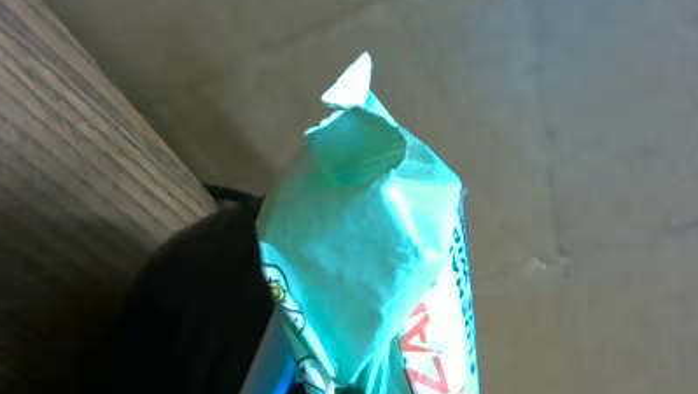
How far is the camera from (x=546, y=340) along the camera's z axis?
29.4cm

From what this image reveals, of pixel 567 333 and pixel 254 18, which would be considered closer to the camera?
pixel 254 18

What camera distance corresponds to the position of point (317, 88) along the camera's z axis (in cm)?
20.8

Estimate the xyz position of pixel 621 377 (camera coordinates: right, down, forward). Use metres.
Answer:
(0.147, 0.097, 0.308)

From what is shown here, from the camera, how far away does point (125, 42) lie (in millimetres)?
200

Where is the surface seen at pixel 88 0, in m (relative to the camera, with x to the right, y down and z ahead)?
(-0.088, -0.066, 0.190)

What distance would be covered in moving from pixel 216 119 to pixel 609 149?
150 millimetres

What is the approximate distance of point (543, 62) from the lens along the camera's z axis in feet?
0.64

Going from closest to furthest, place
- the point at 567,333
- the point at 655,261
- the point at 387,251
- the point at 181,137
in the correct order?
the point at 387,251 → the point at 181,137 → the point at 655,261 → the point at 567,333

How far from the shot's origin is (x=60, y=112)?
0.17 meters

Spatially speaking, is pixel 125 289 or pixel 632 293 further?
pixel 632 293

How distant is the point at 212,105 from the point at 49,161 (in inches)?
2.61

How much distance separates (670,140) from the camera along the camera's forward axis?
212 mm

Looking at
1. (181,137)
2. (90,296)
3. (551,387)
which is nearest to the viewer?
(90,296)

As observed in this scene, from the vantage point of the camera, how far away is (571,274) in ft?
0.86

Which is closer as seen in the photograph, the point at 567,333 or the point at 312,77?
the point at 312,77

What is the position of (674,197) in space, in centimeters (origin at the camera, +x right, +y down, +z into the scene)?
(12.9, 0.0, 22.9)

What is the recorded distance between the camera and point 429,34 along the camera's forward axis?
0.630ft

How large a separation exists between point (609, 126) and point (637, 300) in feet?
0.34

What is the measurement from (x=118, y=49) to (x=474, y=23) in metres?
0.12

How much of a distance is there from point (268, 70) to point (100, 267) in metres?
0.09

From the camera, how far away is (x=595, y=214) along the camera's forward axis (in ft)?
0.78

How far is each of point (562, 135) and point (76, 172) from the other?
17.0cm
